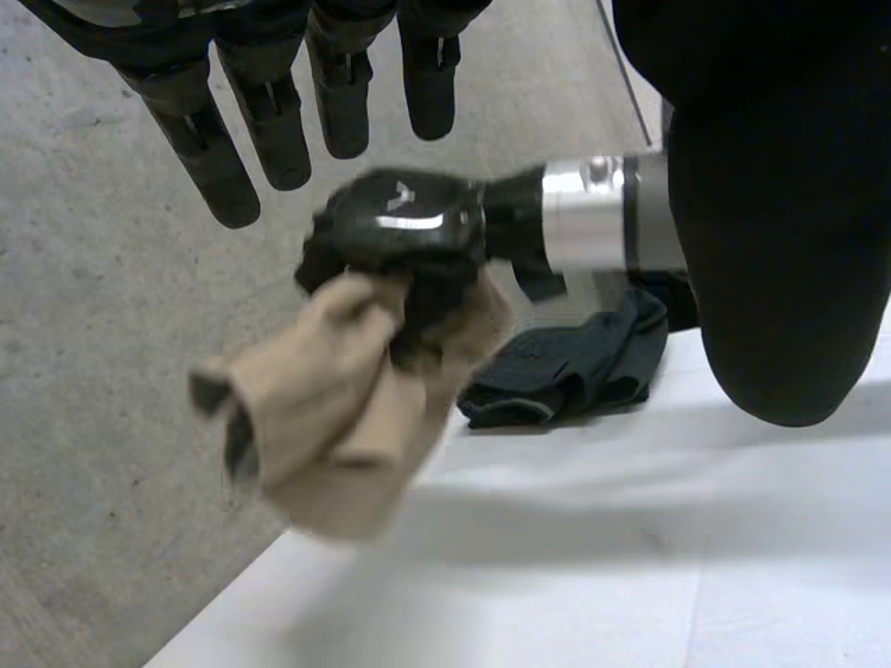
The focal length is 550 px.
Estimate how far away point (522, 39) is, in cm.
169.9
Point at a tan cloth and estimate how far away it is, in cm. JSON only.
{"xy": [336, 425], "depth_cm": 30.7}
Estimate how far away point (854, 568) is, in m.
0.319
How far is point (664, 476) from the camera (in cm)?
47.4
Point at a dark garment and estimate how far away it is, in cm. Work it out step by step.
Position in the image: (554, 375)
Edge pixels: (465, 414), (667, 332)
Span in the image = sqrt((667 - 465)^2 + (414 - 332)^2) = 218 px
Real span ≈ 26.9 cm
Depth = focal length * real span / span in the image = 550 * 26.9 / 218 = 67.9 cm
